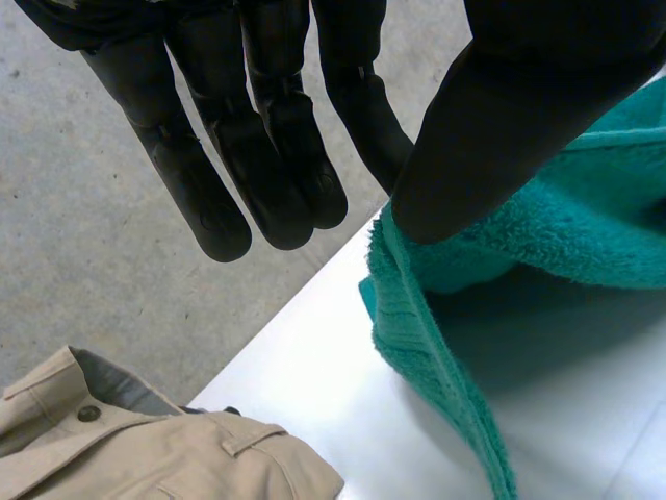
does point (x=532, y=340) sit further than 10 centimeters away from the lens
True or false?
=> true
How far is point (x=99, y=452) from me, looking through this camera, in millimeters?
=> Around 284 millimeters.
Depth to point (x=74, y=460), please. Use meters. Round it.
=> Around 0.28 meters.
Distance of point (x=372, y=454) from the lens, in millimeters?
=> Depth: 284 millimeters.
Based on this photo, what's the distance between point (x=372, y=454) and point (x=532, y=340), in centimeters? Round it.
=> Approximately 14 centimeters.
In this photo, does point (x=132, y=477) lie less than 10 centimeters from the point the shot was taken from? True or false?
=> false
